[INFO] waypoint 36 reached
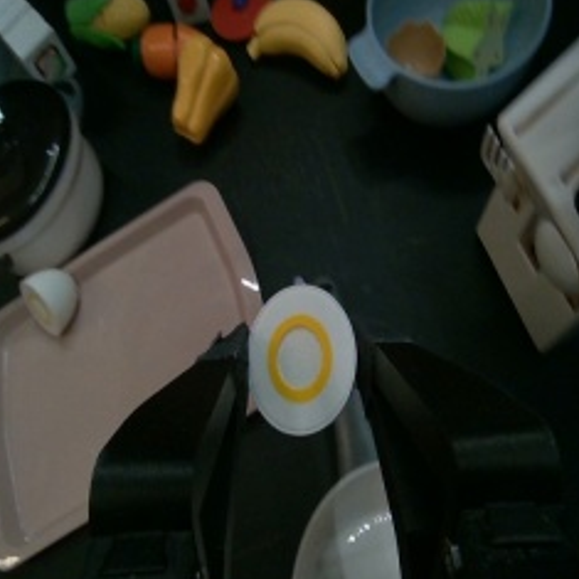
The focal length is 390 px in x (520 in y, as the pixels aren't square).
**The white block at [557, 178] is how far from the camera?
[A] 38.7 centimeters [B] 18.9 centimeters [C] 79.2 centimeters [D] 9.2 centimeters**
[B] 18.9 centimeters

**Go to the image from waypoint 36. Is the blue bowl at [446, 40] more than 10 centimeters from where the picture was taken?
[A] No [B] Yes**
[B] Yes

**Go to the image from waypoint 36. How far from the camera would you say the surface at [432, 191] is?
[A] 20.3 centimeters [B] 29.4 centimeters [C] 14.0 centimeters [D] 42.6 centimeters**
[B] 29.4 centimeters

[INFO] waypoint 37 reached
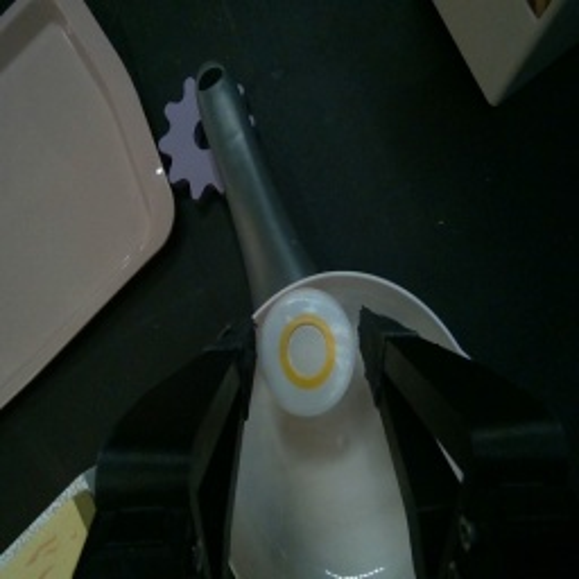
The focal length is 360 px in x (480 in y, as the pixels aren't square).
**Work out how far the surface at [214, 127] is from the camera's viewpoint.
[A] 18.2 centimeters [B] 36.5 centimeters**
[A] 18.2 centimeters

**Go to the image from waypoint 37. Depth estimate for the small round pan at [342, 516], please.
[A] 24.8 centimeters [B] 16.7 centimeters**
[B] 16.7 centimeters

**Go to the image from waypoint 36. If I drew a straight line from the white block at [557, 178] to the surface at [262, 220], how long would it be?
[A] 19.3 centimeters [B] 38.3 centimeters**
[A] 19.3 centimeters

